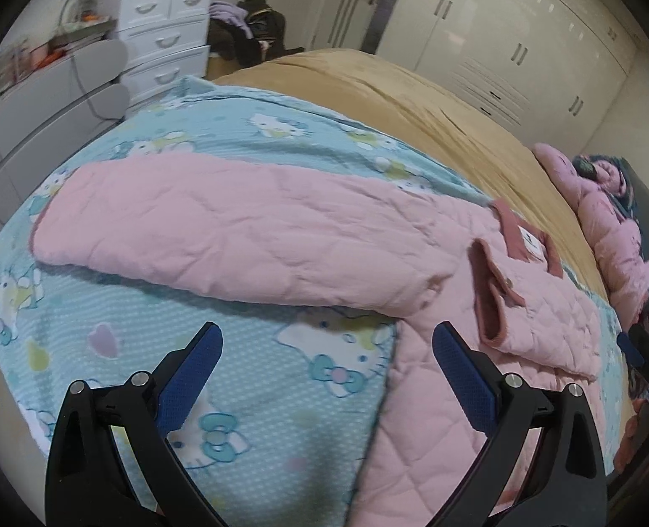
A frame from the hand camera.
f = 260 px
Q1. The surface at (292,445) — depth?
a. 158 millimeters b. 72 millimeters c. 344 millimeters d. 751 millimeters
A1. a

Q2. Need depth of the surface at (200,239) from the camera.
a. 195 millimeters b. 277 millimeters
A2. a

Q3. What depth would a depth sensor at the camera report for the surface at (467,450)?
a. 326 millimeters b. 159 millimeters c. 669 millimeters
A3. b

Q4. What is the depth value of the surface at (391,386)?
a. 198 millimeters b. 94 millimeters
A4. a

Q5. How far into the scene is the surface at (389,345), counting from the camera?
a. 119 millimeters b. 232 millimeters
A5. b

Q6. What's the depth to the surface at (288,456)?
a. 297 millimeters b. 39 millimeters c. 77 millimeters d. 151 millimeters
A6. d

